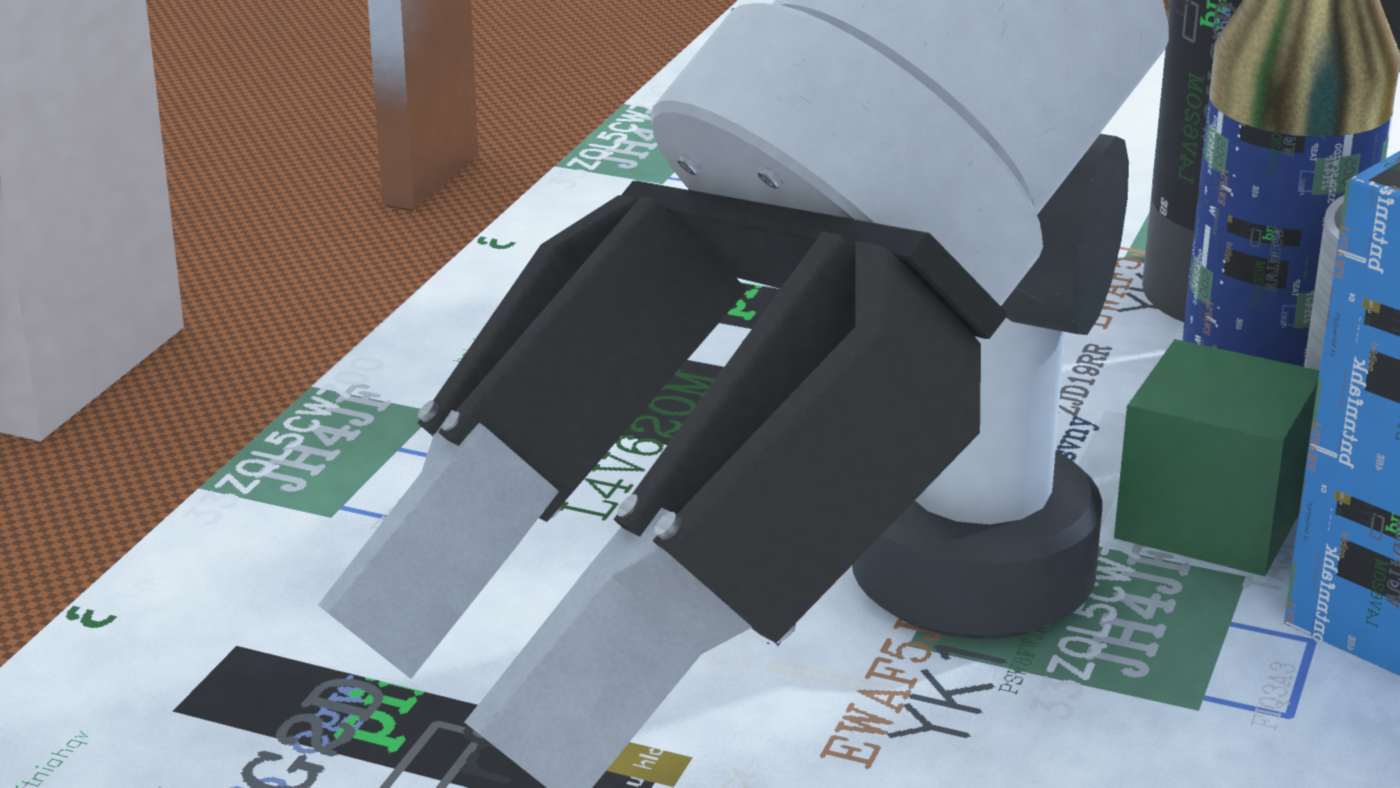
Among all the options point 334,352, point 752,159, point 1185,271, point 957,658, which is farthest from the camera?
point 334,352

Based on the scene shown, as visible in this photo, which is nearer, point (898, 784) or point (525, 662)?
point (525, 662)

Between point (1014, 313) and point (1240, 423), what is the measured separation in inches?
4.23

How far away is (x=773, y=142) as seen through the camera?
0.421 m

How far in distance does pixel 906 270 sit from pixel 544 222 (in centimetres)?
65.6

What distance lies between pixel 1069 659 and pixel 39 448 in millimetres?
2099

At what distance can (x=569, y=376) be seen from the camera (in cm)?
48.0

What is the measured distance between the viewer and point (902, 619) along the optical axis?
2.555ft

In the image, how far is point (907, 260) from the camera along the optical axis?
39.7cm

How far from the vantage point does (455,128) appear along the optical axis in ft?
10.813

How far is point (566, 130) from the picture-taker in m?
3.467

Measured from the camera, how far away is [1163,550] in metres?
0.818

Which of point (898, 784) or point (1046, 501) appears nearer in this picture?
point (898, 784)

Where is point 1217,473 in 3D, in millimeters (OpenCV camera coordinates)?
(169, 26, 795)

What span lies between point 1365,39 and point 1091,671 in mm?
244

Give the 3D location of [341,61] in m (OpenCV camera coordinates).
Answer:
(-0.546, -0.506, 3.700)

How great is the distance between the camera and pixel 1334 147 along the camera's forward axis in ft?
2.754
